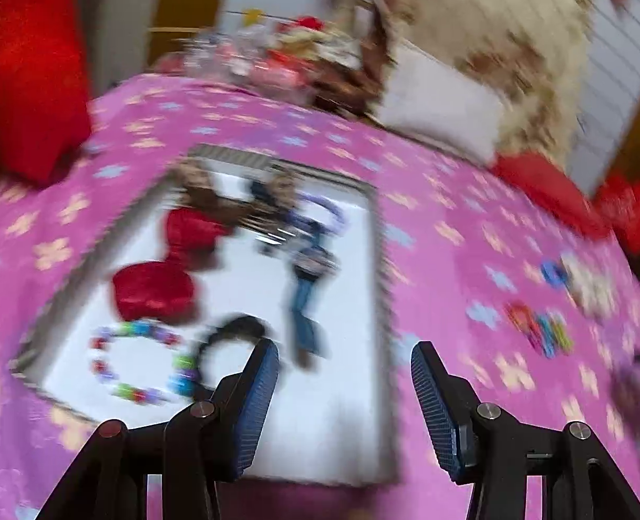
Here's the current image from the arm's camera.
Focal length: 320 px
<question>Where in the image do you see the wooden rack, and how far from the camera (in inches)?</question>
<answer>No wooden rack visible</answer>
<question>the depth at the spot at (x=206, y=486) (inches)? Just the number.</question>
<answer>2.1</answer>
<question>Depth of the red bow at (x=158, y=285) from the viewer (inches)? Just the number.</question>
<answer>8.1</answer>
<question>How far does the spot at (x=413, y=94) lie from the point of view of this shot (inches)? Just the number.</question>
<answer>35.7</answer>
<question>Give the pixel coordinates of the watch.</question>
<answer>(x=307, y=275)</answer>
